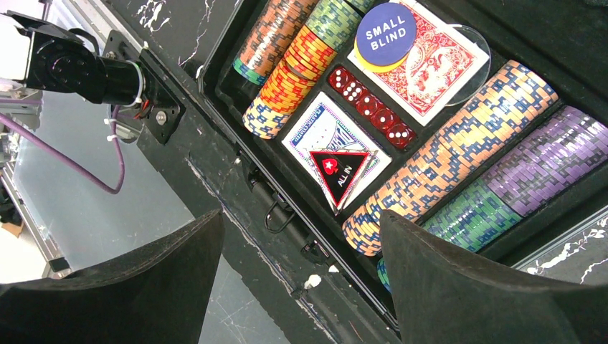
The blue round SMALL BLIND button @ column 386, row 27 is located 17.8 cm from the end effector's fingertips.
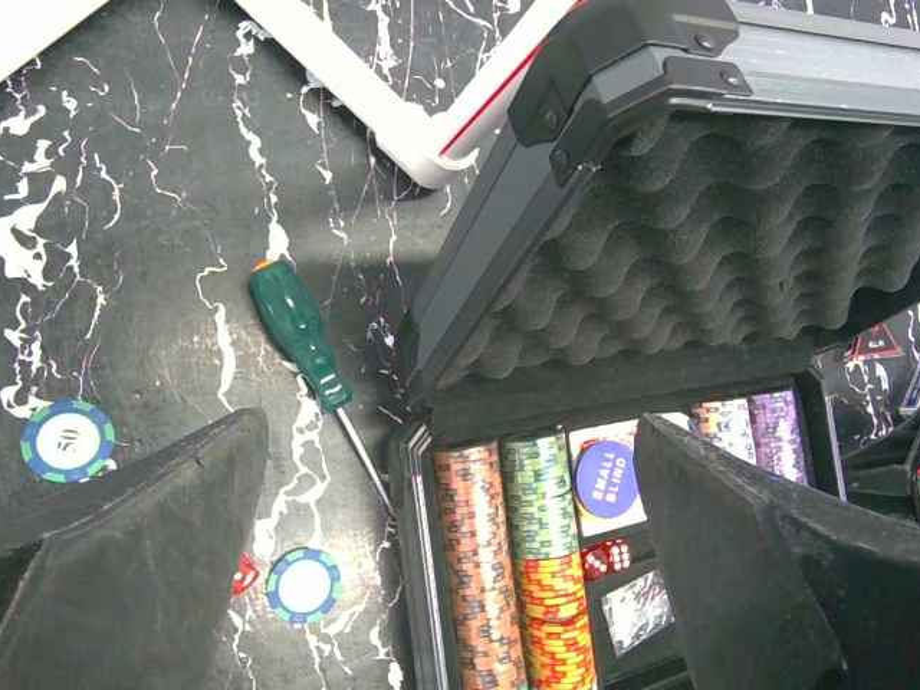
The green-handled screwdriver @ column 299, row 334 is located 20.1 cm from the end effector's fingertips.
